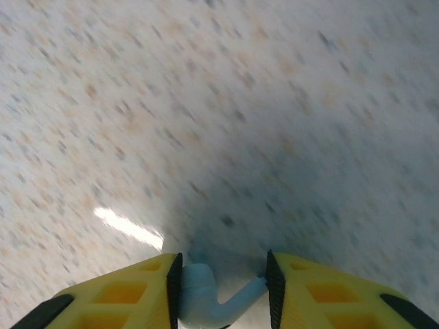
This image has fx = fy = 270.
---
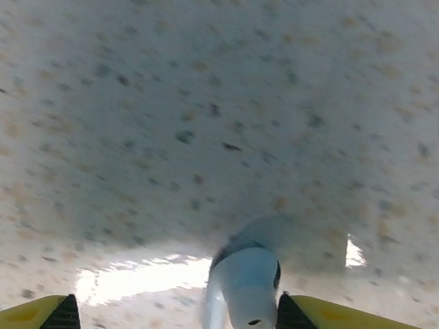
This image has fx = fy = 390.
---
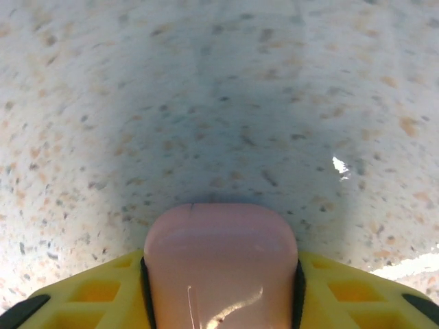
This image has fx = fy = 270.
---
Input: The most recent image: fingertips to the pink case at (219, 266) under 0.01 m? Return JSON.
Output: {"result": false}
